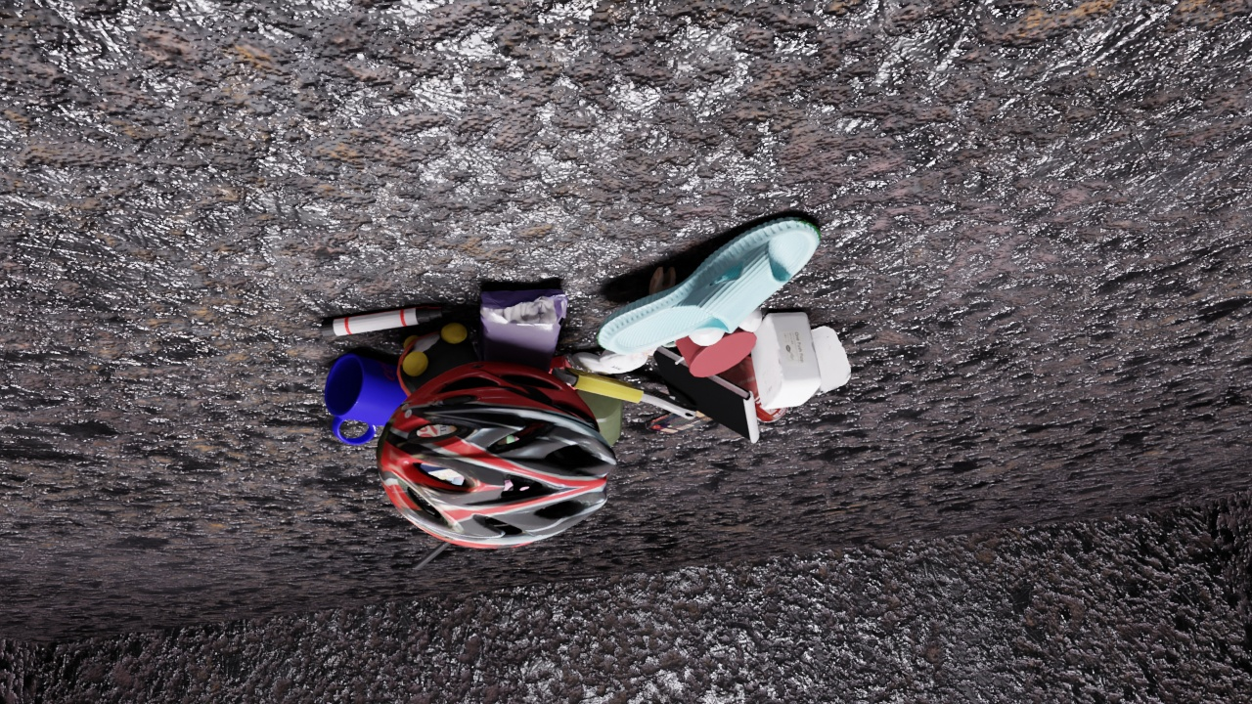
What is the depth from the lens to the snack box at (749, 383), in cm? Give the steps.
Edges: (735, 365), (773, 421)
Physical size parallel to the image plane ~ 10.0 cm
Apparent size = sqrt((773 - 735)**2 + (421 - 365)**2) = 68 px
Focal length ~ 900 px
Depth = focal length * physical size / apparent size = 900 * 10.0 / 68 = 132.4 cm
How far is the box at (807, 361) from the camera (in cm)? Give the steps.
Edges: (751, 360), (848, 360)
Physical size parallel to the image plane ~ 12.5 cm
Apparent size = 848 - 751 = 97 px
Depth = focal length * physical size / apparent size = 900 * 12.5 / 97 = 116.0 cm
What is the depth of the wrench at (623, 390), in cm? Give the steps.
Edges: (558, 377), (694, 412)
Physical size parallel to the image plane ~ 19.3 cm
Apparent size = sqrt((694 - 558)**2 + (412 - 377)**2) = 140 px
Depth = focal length * physical size / apparent size = 900 * 19.3 / 140 = 124.1 cm
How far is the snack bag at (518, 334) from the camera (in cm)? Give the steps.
Edges: (480, 314), (566, 314)
Physical size parallel to the image plane ~ 10.1 cm
Apparent size = 566 - 480 = 86 px
Depth = focal length * physical size / apparent size = 900 * 10.1 / 86 = 105.7 cm
